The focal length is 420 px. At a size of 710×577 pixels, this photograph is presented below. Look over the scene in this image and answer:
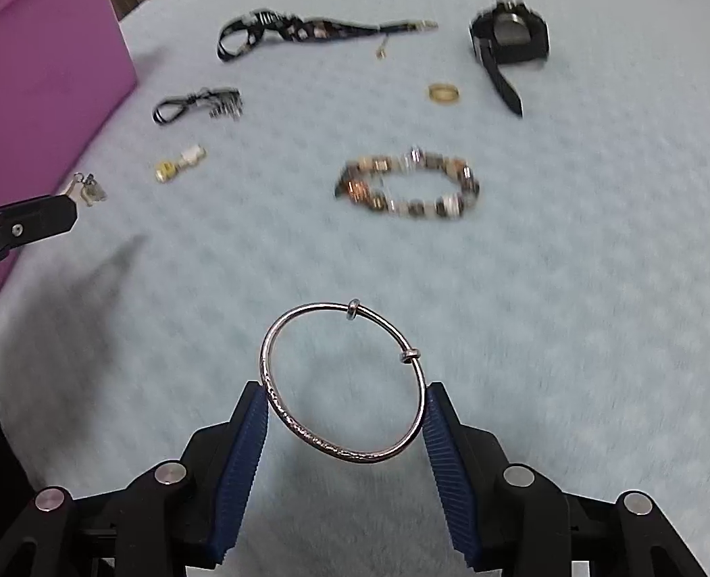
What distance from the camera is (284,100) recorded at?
11.63 inches

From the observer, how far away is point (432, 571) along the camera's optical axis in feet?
0.42

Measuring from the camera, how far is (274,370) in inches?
7.04

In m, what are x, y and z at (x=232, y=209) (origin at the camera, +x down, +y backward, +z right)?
(-0.047, -0.236, -0.072)

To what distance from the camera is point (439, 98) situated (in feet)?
0.89

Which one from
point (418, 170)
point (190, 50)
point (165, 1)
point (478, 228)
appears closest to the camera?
point (478, 228)

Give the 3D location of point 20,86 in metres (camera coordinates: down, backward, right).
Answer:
(-0.162, -0.217, -0.260)

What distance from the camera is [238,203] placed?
238 millimetres

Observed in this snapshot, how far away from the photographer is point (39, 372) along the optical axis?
195mm

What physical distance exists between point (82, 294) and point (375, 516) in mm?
212

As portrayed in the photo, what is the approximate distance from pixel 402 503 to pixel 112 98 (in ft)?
1.43

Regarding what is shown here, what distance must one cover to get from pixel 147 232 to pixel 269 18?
247 mm

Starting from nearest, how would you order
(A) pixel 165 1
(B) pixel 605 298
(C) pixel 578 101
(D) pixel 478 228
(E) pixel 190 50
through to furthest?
(B) pixel 605 298
(D) pixel 478 228
(C) pixel 578 101
(E) pixel 190 50
(A) pixel 165 1

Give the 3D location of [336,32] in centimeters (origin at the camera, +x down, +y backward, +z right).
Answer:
(-24.7, -34.4, -1.6)

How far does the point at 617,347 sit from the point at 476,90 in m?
0.21

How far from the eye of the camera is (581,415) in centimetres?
14.9

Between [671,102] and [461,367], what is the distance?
1.037 feet

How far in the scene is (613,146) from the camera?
22.9 centimetres

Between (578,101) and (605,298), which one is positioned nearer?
(605,298)

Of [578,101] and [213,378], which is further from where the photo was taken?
[578,101]

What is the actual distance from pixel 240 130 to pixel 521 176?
19.7 centimetres

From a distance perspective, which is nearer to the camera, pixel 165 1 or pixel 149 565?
pixel 149 565

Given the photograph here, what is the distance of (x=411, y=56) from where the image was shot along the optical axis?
12.32 inches
